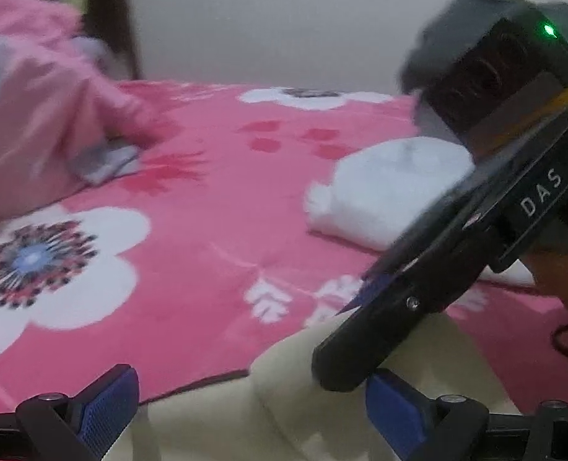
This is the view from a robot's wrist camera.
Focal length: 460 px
Q1. How far is it from the surface at x=247, y=344 over to the surface at x=365, y=81? A rough figure will do.
A1. ~133 centimetres.

Q2. How far does the surface at x=248, y=257 lie from the point of view of this shot? A rough figure will do.
A2. ~37 centimetres.

Q3. Which is further off, the surface at x=236, y=156 or the surface at x=506, y=450?
A3. The surface at x=236, y=156.

Q4. Estimate the camera's range to the surface at x=233, y=303. A rough figure will do.
A4. ~32 centimetres.

